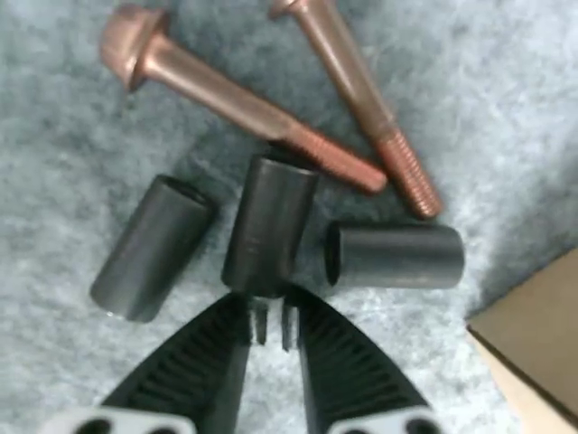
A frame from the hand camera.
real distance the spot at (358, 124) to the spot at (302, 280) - 5.3 cm
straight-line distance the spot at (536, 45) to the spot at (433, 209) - 5.6 cm
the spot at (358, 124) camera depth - 11.8 cm
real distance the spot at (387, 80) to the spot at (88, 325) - 11.9 cm
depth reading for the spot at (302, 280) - 13.4 cm
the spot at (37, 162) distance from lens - 11.3 cm
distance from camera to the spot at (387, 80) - 11.9 cm
